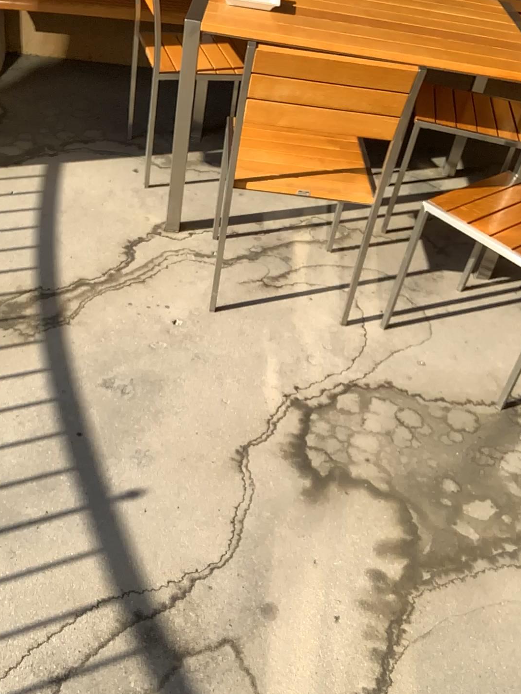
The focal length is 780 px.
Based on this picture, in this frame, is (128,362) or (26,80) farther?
(26,80)

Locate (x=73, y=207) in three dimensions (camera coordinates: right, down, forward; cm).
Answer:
(-69, -52, 286)

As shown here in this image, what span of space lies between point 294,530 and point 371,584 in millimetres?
215

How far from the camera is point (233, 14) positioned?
8.13 feet

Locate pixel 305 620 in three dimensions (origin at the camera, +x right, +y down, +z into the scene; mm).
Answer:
(97, 587, 1669)

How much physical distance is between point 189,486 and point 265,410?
361 millimetres

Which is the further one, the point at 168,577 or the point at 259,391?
the point at 259,391

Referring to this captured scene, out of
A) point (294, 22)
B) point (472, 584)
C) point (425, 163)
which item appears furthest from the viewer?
point (425, 163)

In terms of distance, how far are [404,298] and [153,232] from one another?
922mm

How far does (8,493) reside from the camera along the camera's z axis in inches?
70.8

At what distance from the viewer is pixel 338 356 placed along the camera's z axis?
2412 mm

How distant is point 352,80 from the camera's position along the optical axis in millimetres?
1989

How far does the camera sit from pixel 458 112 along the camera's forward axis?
3.13 metres

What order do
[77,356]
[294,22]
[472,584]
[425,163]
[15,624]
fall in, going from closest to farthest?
1. [15,624]
2. [472,584]
3. [77,356]
4. [294,22]
5. [425,163]

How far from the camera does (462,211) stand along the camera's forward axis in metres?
2.31

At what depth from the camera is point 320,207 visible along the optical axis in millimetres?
3158

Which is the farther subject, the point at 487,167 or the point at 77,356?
the point at 487,167

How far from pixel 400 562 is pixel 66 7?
3.00 m

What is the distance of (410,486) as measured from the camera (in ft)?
6.66

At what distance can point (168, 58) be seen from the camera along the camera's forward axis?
9.37 feet

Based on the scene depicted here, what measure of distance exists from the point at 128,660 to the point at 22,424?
2.31 ft

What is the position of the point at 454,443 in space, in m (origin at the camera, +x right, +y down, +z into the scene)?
(0.54, 0.27, 2.18)

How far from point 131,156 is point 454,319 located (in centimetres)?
151
